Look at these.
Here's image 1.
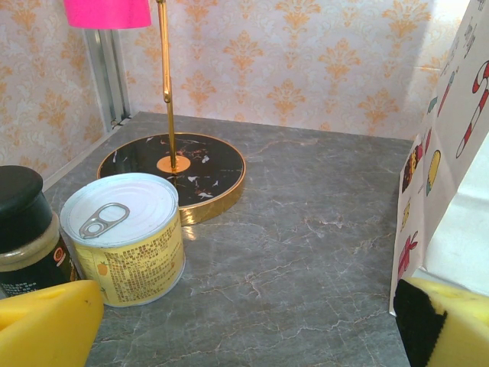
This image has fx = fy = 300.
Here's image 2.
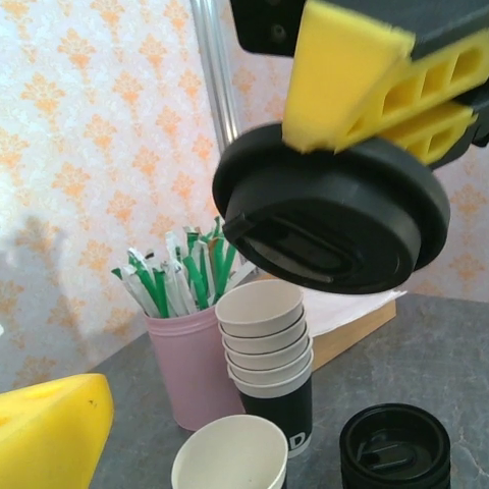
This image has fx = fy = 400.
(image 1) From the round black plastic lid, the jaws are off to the right as seen in the photo.
